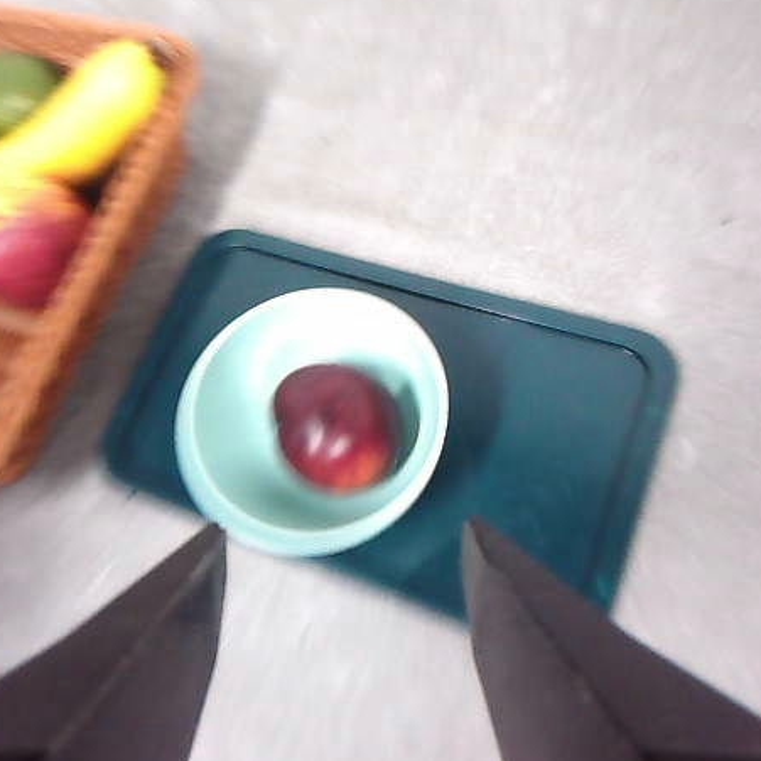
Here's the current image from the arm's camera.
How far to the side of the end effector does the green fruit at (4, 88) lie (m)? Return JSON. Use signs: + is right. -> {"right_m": -0.194}
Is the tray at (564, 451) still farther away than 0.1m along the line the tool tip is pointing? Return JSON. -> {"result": true}
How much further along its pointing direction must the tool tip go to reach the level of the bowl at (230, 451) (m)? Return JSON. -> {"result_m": 0.219}
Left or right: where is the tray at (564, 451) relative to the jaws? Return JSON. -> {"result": "right"}
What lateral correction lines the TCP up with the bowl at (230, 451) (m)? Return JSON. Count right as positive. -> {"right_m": -0.053}
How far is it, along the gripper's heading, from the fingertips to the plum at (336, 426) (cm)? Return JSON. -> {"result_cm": 19.4}
